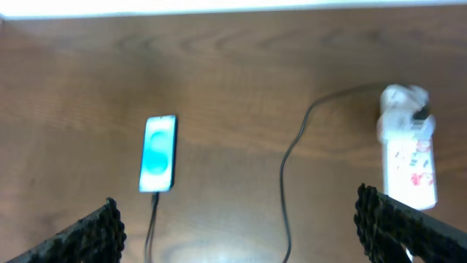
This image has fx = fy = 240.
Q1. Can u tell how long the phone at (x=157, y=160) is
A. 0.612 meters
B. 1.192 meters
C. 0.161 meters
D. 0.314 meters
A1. C. 0.161 meters

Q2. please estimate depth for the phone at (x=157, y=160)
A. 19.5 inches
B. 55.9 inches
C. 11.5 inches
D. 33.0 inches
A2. A. 19.5 inches

